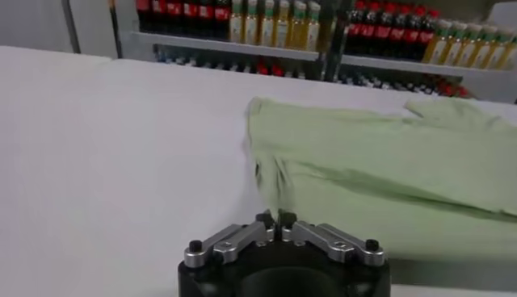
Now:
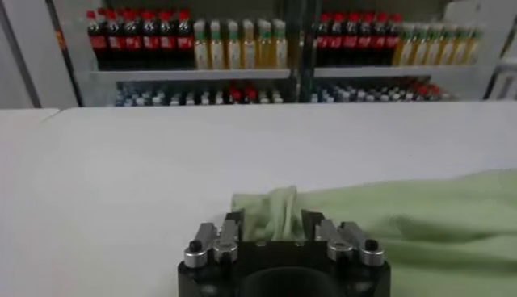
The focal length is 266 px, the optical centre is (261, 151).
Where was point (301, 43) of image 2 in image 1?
[333, 29]
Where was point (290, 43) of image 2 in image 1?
[322, 26]
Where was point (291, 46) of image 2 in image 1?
[322, 30]
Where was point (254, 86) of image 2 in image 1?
[282, 65]
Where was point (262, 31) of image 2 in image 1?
[297, 12]
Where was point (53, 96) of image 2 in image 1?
[96, 51]
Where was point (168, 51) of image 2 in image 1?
[205, 20]
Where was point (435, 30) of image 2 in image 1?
[473, 30]
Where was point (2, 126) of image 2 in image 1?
[67, 66]
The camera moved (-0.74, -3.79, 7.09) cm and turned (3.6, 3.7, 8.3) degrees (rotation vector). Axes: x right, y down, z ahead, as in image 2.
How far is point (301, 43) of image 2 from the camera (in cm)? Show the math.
Match in image 1: (333, 29)
Lens distortion: small
Corrected for the turn = (333, 29) rotated by (-3.6, -3.7, -8.3) degrees = (297, 43)
Parallax in x = 297 - 301 = -4 px, too small to triangulate
Depth by eye ~ 112.1 cm
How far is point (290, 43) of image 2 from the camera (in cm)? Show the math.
Match in image 1: (322, 26)
Lens distortion: small
Corrected for the turn = (322, 26) rotated by (-3.6, -3.7, -8.3) degrees = (286, 41)
Parallax in x = 286 - 290 = -4 px, too small to triangulate
Depth by eye ~ 121.0 cm
